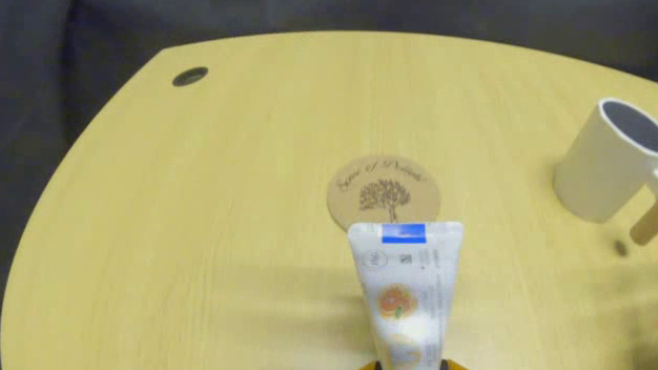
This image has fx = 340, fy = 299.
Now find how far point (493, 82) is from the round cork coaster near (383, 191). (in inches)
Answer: It comes to 11.8 in.
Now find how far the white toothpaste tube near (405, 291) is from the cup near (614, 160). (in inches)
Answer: It comes to 9.5 in.
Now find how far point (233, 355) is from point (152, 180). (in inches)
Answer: It comes to 8.9 in.
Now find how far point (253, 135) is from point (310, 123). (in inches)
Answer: It comes to 2.5 in.
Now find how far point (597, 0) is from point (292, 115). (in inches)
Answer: It comes to 28.4 in.
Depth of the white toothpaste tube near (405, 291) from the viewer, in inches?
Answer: Around 3.8 in.
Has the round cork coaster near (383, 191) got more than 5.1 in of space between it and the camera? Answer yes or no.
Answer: yes
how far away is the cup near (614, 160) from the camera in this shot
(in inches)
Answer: Roughly 7.9 in.
